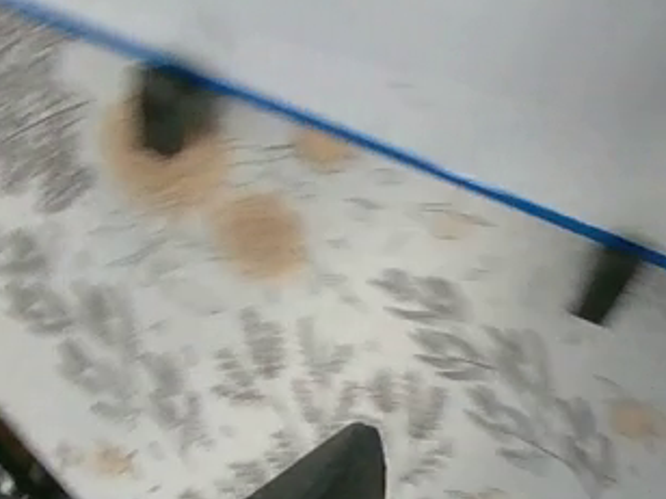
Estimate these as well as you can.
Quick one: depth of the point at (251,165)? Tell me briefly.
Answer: Somewhere near 0.325 m.
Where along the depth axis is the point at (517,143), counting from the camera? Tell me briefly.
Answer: I'd say 0.258 m.
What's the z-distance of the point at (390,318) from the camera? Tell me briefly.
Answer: Around 0.318 m.
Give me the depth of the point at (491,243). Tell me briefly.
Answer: Approximately 0.306 m.
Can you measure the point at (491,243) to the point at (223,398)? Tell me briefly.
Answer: Roughly 0.108 m in a straight line.
